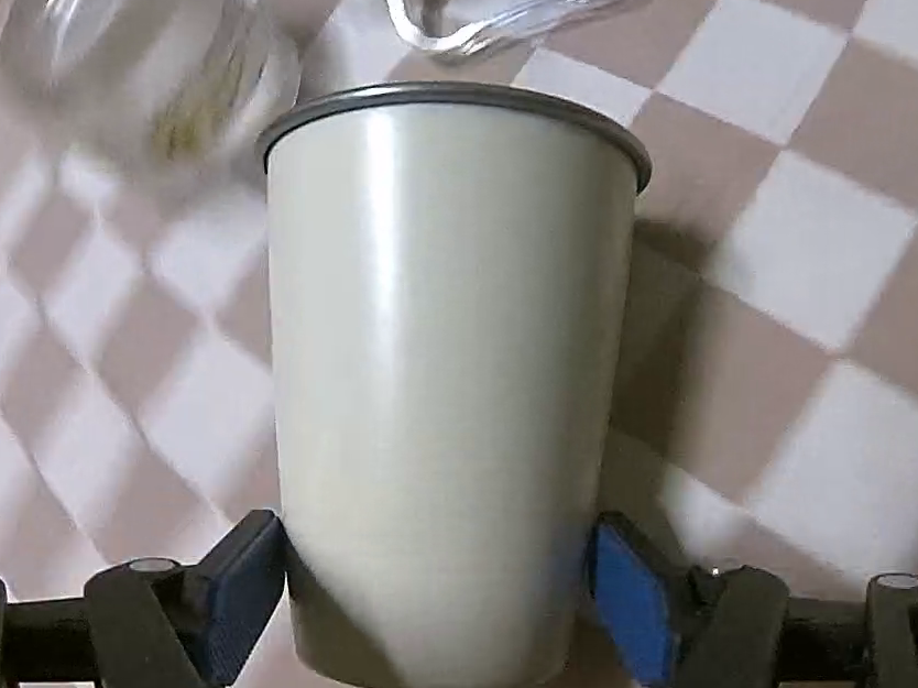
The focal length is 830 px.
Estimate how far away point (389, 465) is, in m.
0.124
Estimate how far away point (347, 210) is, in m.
0.123
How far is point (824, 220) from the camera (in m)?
0.179
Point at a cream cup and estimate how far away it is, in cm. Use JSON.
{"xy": [446, 372], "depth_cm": 12.2}
